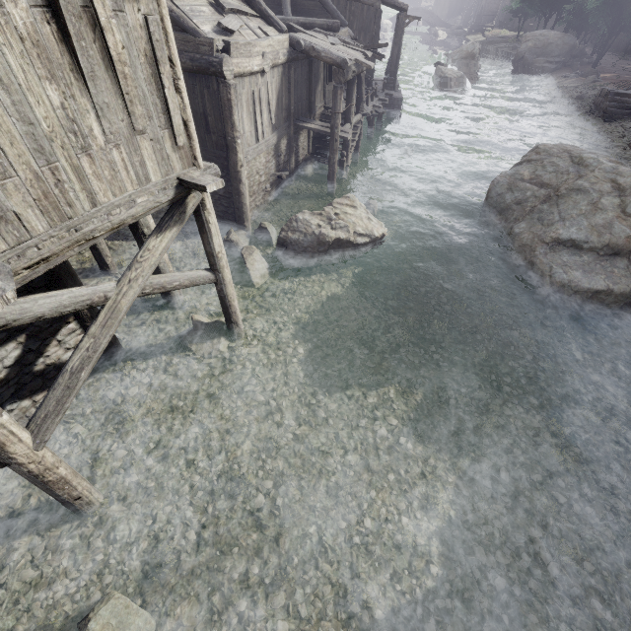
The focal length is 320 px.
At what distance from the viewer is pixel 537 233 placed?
11.6m

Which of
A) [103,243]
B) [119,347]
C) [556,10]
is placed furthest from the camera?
[556,10]

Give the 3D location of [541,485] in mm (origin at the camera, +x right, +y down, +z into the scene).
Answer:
(4791, 3601, 6680)

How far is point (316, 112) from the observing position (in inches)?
661

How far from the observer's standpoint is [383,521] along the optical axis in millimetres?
6098

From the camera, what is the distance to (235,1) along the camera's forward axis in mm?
10734

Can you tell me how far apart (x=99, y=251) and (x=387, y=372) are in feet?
29.7

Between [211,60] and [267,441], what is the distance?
1044 cm

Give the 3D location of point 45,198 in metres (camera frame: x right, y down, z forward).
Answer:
(-3.22, -1.40, 3.77)

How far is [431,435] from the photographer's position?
7.39 metres

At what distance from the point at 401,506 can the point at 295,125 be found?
590 inches

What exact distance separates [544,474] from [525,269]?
731 cm

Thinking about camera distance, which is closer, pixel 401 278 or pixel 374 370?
pixel 374 370

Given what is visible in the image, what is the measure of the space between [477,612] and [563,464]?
3654 mm

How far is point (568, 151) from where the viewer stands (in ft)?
44.2

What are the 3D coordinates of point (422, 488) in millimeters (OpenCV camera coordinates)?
(2217, 3586, 6539)

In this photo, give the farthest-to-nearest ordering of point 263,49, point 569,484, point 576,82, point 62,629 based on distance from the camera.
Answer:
point 576,82, point 263,49, point 569,484, point 62,629

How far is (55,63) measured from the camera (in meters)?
3.49

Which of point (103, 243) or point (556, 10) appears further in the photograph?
point (556, 10)

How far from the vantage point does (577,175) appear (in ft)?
39.3

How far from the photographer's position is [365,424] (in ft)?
24.5

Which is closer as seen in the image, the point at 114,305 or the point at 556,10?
the point at 114,305

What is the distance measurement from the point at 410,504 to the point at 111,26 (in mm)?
8877
